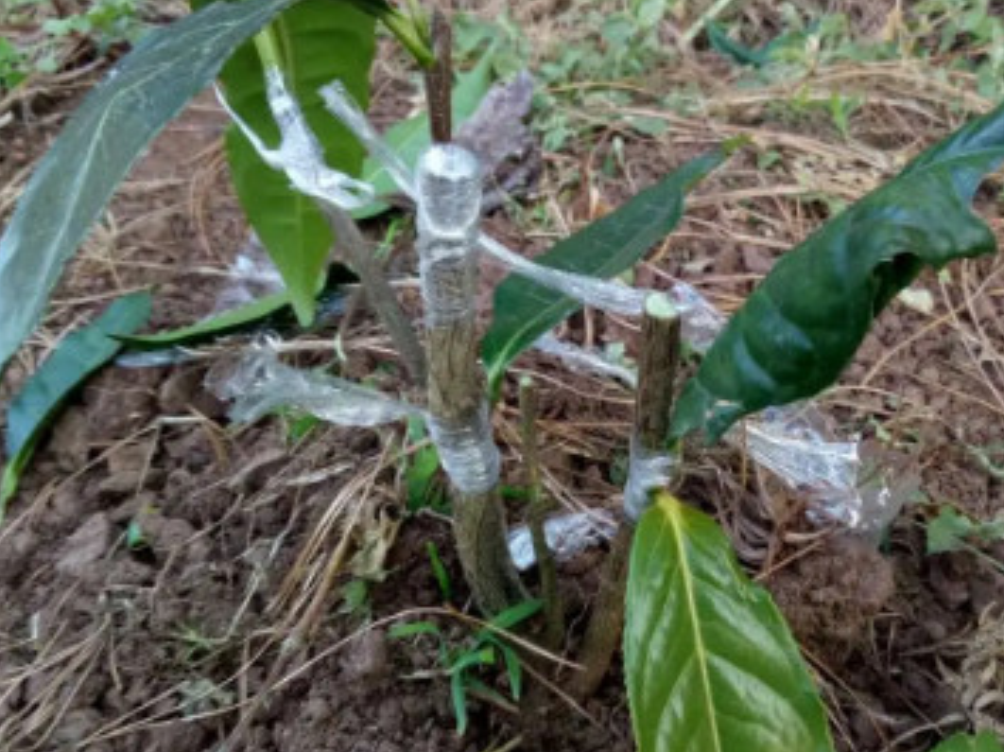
gripper opening for the clear plastic grafting tape located at (455, 299) (mm): 13
lens-to-green leaf located at (92, 183) distance (mm): 271
the clear plastic grafting tape located at (455, 299) estimated length (mm): 89
